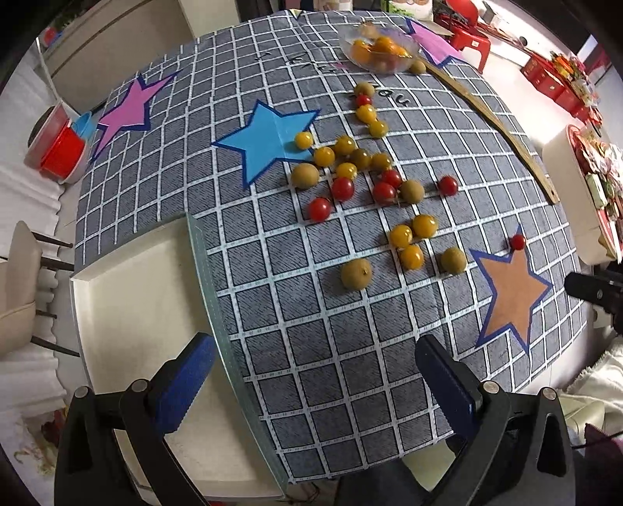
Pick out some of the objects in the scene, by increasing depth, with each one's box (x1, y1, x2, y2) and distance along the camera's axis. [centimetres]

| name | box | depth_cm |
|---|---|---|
| brown round fruit | [341, 258, 372, 291] | 19.2 |
| brown round fruit | [441, 246, 467, 274] | 19.5 |
| yellow cherry tomato | [389, 225, 413, 248] | 20.5 |
| red cherry tomato | [509, 234, 526, 250] | 20.5 |
| brown round fruit | [399, 179, 425, 204] | 20.8 |
| red cherry tomato | [308, 198, 331, 222] | 20.9 |
| red cherry tomato | [373, 181, 396, 205] | 21.0 |
| red cherry tomato | [438, 175, 458, 197] | 21.1 |
| red cherry tomato | [331, 177, 354, 201] | 21.1 |
| brown round fruit | [291, 163, 320, 189] | 21.1 |
| red cherry tomato | [381, 169, 403, 189] | 21.4 |
| yellow cherry tomato | [336, 162, 357, 180] | 21.6 |
| yellow cherry tomato | [294, 132, 313, 150] | 22.6 |
| red cherry tomato | [355, 94, 372, 107] | 23.4 |
| blue star | [213, 100, 320, 188] | 24.3 |

